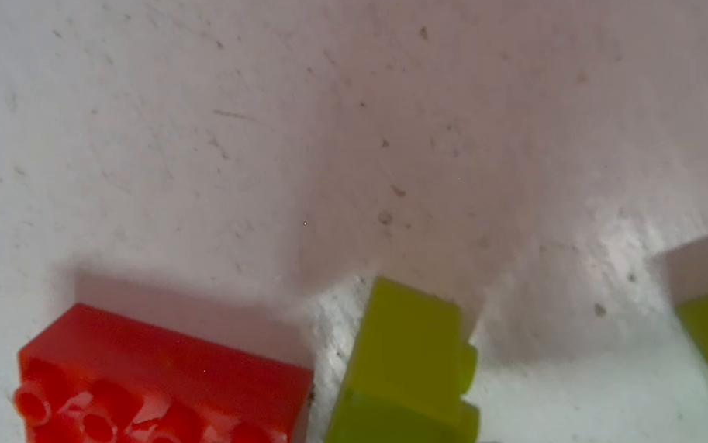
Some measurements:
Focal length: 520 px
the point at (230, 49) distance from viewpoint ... 4.0in.
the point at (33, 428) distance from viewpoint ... 4.8in.
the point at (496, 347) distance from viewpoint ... 4.5in.
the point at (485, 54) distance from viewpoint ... 3.6in.
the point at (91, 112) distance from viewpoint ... 4.4in.
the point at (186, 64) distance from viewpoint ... 4.1in.
